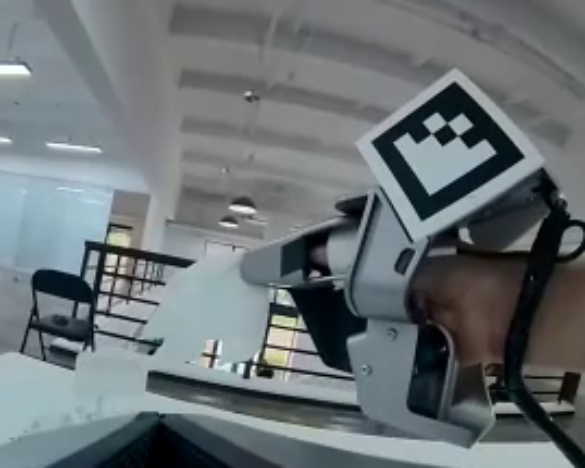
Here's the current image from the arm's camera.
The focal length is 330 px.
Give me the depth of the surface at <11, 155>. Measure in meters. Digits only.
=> 3.73
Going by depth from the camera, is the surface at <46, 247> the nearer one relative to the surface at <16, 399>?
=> nope
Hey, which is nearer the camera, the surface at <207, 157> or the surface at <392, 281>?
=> surface at <392, 281>
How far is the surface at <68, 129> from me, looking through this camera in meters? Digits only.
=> 4.05
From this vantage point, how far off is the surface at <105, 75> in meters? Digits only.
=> 1.80
